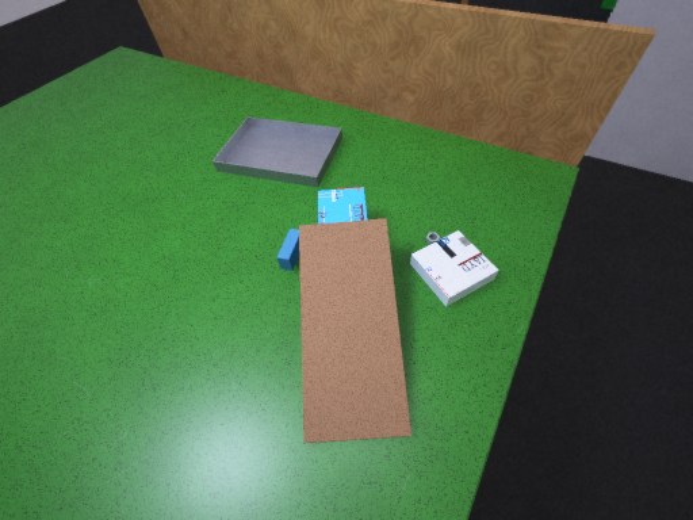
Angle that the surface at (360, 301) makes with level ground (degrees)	17
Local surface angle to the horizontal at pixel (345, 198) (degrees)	0
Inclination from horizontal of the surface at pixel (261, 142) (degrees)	0
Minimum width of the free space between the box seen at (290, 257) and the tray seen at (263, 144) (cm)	11
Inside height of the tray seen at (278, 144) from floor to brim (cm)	2
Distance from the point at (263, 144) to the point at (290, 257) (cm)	29
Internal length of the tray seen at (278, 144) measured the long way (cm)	19
